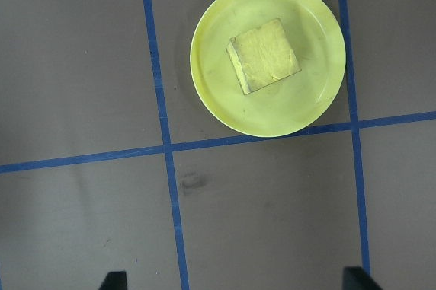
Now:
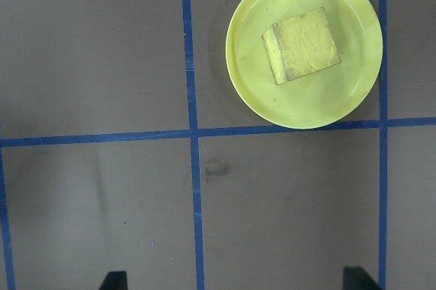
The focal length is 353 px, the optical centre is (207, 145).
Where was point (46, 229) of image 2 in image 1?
[32, 252]
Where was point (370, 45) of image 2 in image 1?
[334, 49]
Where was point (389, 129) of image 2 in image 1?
[360, 130]
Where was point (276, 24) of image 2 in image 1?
[234, 38]
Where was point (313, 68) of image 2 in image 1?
[274, 78]
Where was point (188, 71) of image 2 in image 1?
[157, 89]
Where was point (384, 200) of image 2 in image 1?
[362, 201]
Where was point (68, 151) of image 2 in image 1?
[46, 175]
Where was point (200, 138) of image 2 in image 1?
[174, 153]
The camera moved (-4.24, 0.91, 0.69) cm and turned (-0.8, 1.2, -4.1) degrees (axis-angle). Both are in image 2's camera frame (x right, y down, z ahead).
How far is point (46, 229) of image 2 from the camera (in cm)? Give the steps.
Same point in image 1: (32, 252)
Lens distortion: small
With the camera's turn undone = (32, 252) rotated by (0.8, -1.2, 4.1) degrees = (16, 235)
Parallax in x = 16 − 46 = -30 px
Pixels from centre = 16 − 207 = -191 px
Depth = (focal length × move right − pixels from centre × move ahead) ÷ parallax = (353 × (-4.24) − (-191) × 0.69) ÷ (-30) = (-1496.72 − (-131.79)) ÷ (-30) = -1364.93 ÷ (-30) = 45.5 cm
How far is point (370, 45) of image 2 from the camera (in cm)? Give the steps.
Same point in image 1: (334, 49)
Lens distortion: small
With the camera's turn undone = (334, 49) rotated by (0.8, -1.2, 4.1) degrees = (333, 53)
Parallax in x = 333 − 370 = -37 px
Pixels from centre = 333 − 207 = 126 px
Depth = (focal length × move right − pixels from centre × move ahead) ÷ parallax = (353 × (-4.24) − 126 × 0.69) ÷ (-37) = (-1496.72 − 86.94) ÷ (-37) = -1583.66 ÷ (-37) = 42.8 cm
